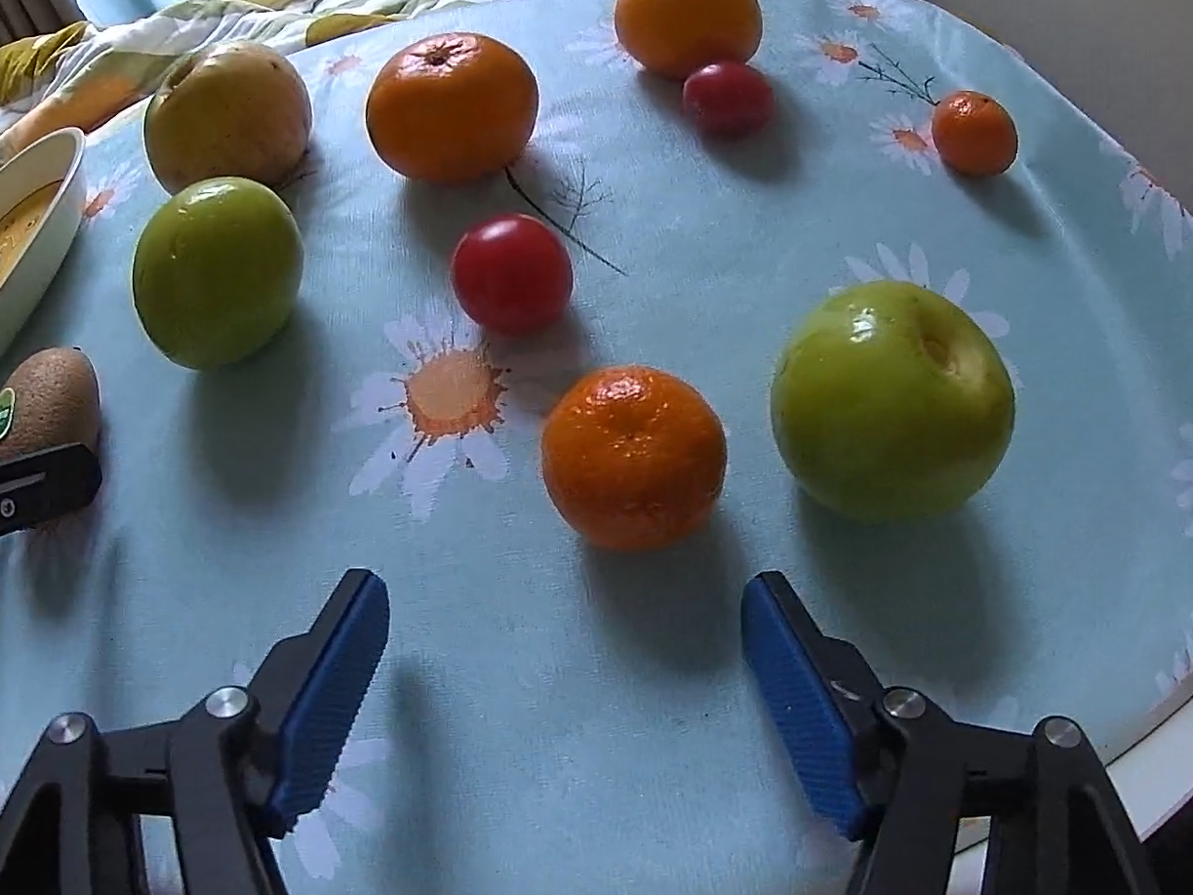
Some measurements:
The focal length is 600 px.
1. Any idea how wide the tiny mandarin at pixel (632, 442) is (mm)?
About 35mm, judging by the image.
